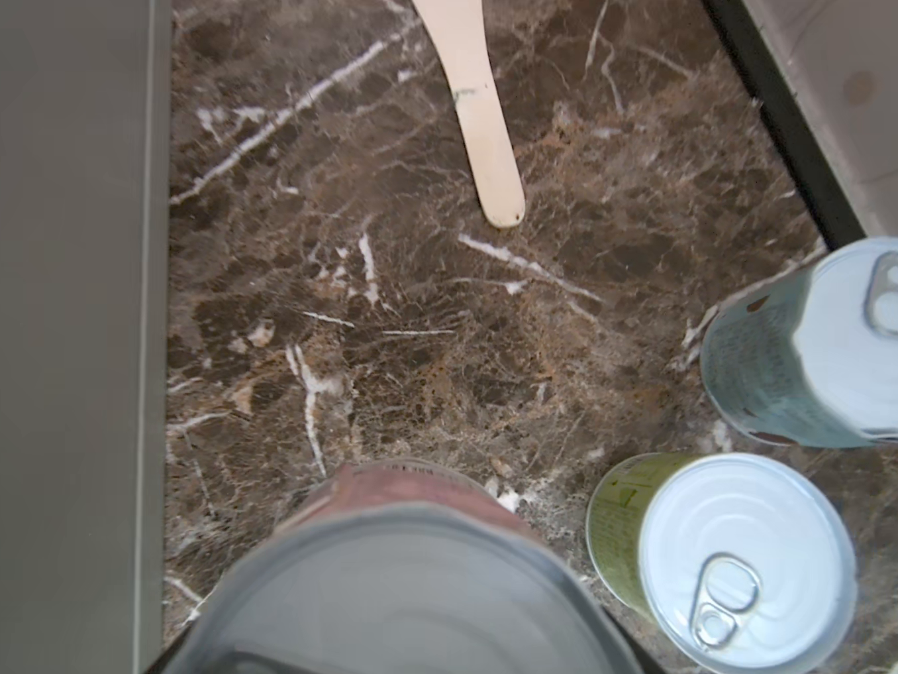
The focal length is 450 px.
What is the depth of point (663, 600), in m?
0.17
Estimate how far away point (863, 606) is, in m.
0.21
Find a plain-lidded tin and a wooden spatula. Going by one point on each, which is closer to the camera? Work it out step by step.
Plain-lidded tin: at (865, 352), depth ≈ 17.1 cm
Wooden spatula: at (441, 20), depth ≈ 27.1 cm
Compare the depths: 17.1 < 27.1
Answer: plain-lidded tin
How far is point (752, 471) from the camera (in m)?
0.17
